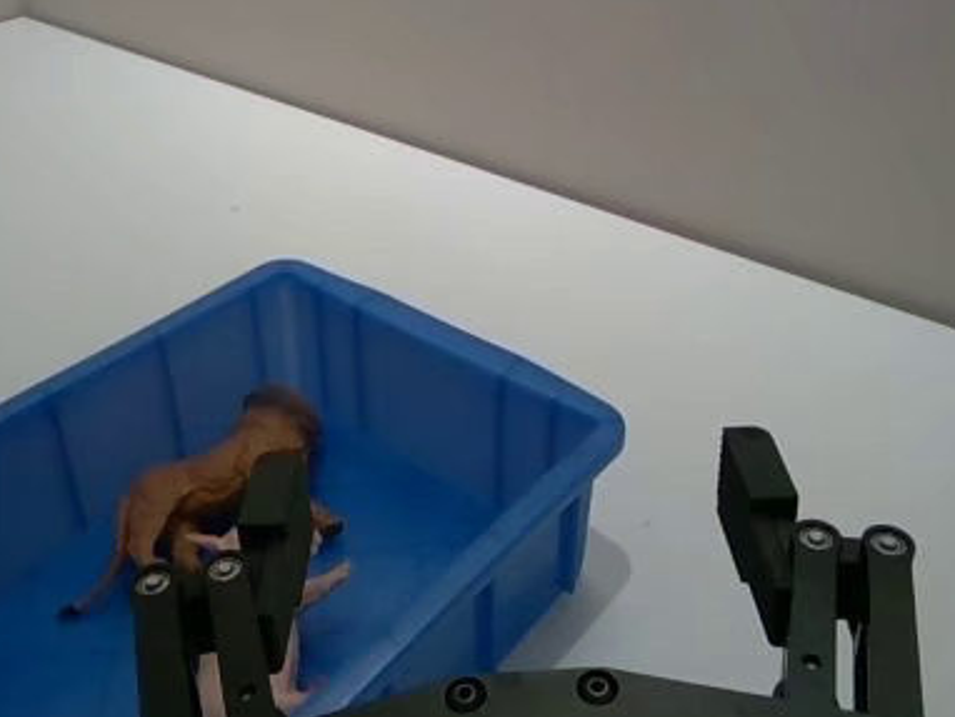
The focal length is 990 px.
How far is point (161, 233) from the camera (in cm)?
59.7
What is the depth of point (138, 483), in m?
0.375
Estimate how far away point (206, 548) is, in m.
0.362
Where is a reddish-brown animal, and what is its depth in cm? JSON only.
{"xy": [171, 500], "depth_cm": 36.2}
